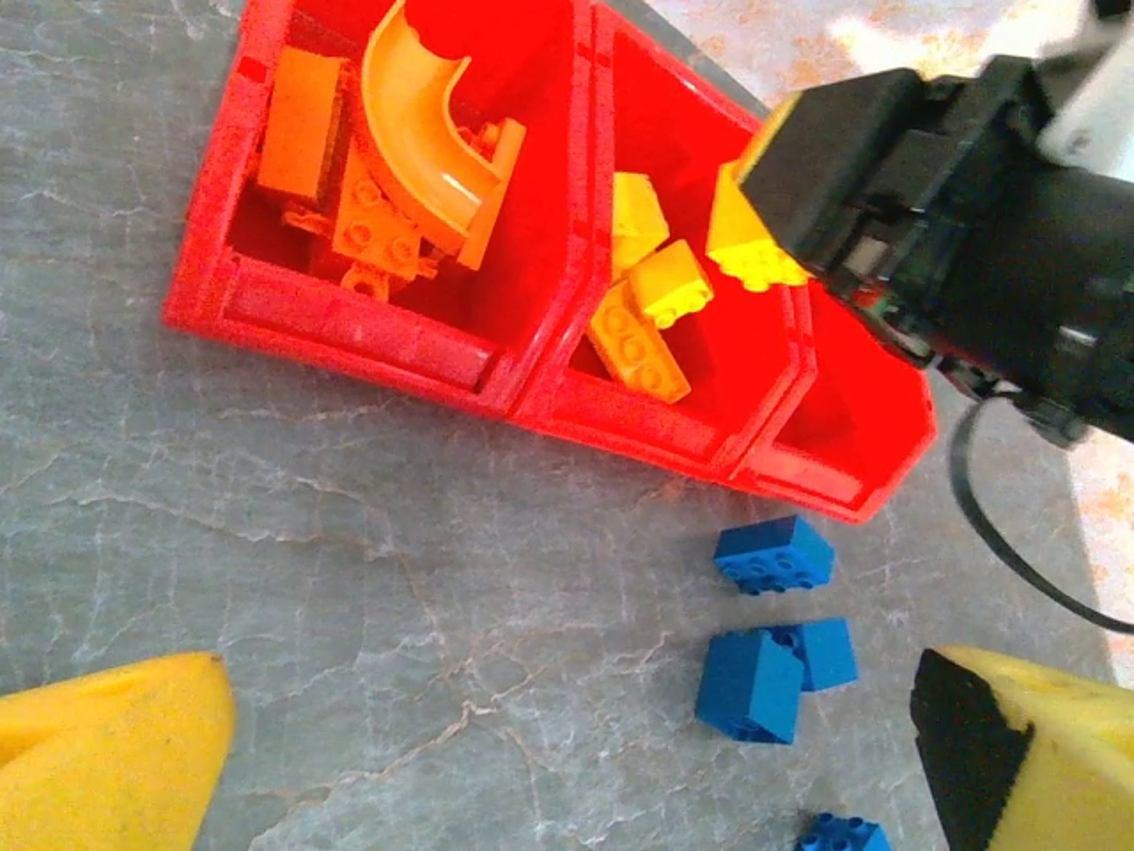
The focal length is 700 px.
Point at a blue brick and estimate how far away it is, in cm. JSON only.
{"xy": [753, 678], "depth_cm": 30.6}
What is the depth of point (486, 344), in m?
0.251
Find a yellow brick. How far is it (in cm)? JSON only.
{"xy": [631, 346], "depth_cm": 33.6}
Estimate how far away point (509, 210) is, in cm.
27.6
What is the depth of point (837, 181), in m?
0.201
